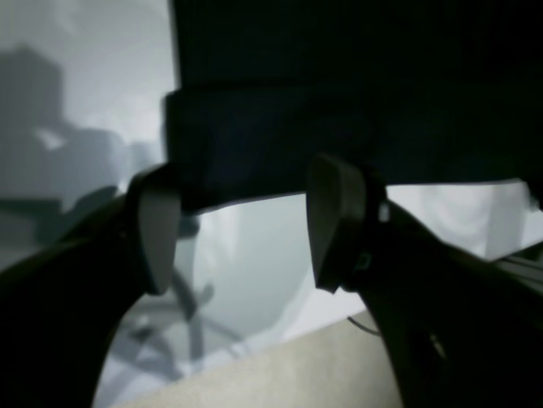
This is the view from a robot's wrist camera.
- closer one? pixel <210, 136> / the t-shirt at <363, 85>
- Should be pixel <210, 136>.
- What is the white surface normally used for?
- It looks like a tabletop, which is normally used for putting things on.
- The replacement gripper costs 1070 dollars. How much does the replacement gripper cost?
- The replacement gripper costs 1070 dollars.
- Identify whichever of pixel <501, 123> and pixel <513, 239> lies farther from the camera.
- Pixel <513, 239> is further.
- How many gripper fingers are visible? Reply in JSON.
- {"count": 2}
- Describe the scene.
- A dark piece of fabric lies on a shiny white surface, with two black gripper fingers reaching in from the bottom. Shadows and reflections show on the white surface, and a beige floor is visible below its edge.
